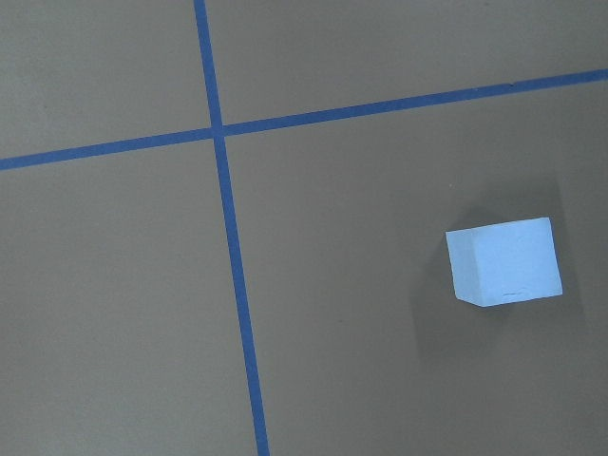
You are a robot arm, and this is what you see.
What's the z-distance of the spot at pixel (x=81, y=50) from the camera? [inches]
roughly 15.7 in

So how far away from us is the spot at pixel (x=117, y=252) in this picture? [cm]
roughly 39.3 cm

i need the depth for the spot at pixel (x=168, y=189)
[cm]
roughly 39.5 cm

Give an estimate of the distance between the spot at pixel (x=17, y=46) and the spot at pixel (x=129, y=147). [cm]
roughly 14.1 cm

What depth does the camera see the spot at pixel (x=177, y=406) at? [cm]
roughly 38.7 cm

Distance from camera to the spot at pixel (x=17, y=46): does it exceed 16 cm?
yes

